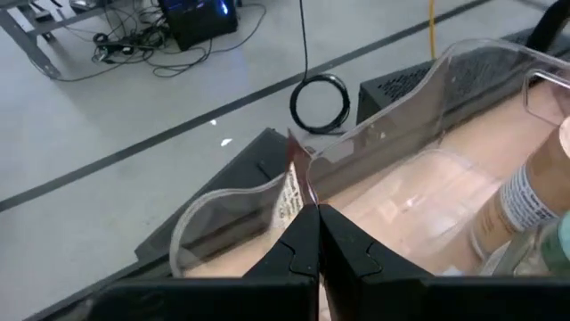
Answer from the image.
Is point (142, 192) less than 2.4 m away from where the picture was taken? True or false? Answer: True
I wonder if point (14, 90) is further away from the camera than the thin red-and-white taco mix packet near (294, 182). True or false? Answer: True
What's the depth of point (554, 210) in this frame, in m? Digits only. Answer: 0.140
